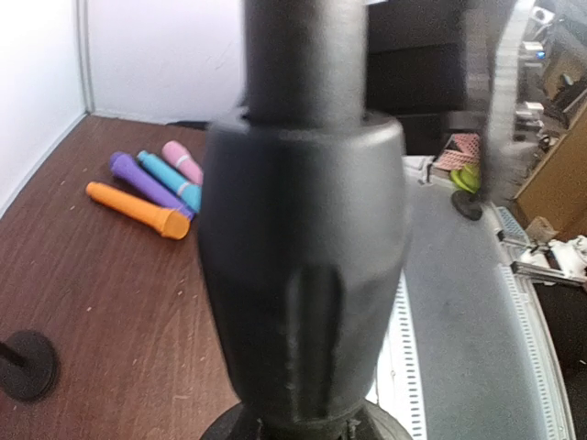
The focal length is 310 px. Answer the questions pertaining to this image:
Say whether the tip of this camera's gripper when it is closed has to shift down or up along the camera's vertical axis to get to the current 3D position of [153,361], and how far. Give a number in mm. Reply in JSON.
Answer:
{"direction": "down", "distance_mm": 132}

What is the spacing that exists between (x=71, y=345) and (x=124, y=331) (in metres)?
0.088

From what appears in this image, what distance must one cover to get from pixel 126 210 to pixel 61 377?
1.006 feet

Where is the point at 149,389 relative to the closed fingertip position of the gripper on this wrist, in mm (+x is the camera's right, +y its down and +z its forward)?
(-208, 163, 253)

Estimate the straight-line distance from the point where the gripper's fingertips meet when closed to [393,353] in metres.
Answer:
0.439

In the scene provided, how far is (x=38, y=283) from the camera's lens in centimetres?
37.8

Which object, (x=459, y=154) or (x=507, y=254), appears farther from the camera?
(x=459, y=154)

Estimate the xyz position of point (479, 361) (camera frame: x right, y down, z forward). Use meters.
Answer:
(0.345, 0.257, 0.498)

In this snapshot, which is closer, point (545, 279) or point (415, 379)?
point (415, 379)

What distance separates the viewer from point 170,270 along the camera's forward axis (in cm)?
47.3

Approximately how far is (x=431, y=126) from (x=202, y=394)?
0.411 metres

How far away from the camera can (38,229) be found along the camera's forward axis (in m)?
0.434

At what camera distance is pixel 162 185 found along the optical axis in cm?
57.6

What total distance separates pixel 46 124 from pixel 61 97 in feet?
0.288

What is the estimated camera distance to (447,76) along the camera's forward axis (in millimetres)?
98

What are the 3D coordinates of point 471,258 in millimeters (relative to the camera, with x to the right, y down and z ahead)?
(420, 71, 684)

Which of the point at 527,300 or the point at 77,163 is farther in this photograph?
the point at 527,300

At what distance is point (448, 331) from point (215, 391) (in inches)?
16.90

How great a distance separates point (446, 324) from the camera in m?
0.538

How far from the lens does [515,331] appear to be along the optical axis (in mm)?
569

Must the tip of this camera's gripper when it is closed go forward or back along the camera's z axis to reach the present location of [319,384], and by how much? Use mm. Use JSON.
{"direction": "back", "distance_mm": 43}

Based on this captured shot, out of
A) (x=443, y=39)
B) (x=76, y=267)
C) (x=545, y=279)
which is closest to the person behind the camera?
(x=443, y=39)

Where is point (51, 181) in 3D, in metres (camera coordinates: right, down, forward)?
(-0.537, -0.104, 0.510)

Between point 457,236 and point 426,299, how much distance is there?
0.798 feet

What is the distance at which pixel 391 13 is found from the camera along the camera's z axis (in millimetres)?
92

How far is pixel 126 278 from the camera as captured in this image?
440 millimetres

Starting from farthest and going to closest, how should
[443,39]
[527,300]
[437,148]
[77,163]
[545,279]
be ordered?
1. [545,279]
2. [527,300]
3. [77,163]
4. [437,148]
5. [443,39]
